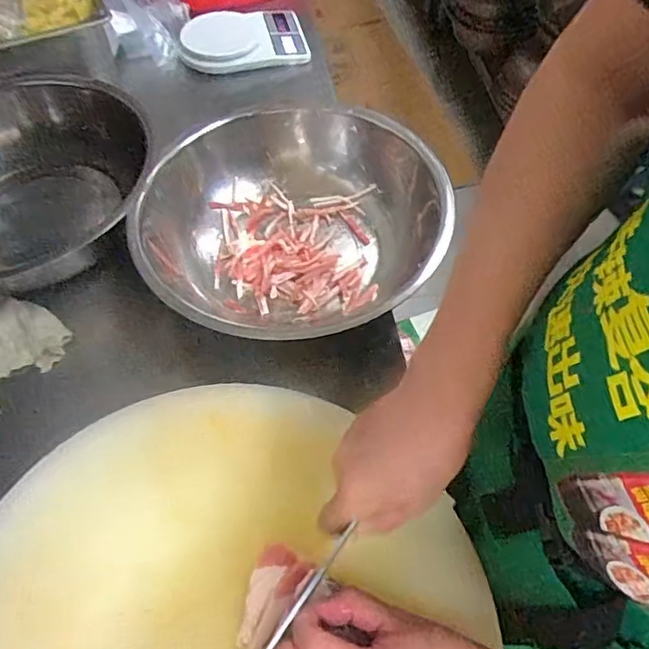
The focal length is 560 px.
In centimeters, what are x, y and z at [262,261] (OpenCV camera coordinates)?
(-8.0, -8.1, 72.0)

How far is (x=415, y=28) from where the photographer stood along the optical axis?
6.725ft

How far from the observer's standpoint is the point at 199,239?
29.14 inches

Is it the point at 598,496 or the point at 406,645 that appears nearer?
the point at 598,496

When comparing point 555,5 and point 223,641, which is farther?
point 555,5

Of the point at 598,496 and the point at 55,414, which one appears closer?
the point at 598,496

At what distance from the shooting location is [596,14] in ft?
1.17

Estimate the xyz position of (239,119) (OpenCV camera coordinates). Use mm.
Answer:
(-117, -284, 776)

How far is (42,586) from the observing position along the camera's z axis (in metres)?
0.48

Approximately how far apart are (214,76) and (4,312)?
0.57m

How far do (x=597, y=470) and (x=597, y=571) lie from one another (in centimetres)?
7.2

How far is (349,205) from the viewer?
2.610ft

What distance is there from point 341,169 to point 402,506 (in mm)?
511

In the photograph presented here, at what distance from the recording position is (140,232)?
0.64m

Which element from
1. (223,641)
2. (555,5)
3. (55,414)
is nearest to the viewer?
(223,641)

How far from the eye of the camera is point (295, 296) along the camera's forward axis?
705 mm

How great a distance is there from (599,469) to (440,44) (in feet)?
6.93

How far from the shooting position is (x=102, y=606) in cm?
47.0

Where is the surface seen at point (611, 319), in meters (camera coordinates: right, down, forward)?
(0.141, -0.002, 0.277)

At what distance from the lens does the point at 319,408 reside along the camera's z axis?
21.92 inches

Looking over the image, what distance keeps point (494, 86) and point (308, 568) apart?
7.355ft

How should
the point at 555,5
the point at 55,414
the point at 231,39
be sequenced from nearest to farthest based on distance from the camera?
1. the point at 55,414
2. the point at 231,39
3. the point at 555,5

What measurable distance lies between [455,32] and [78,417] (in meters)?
1.95
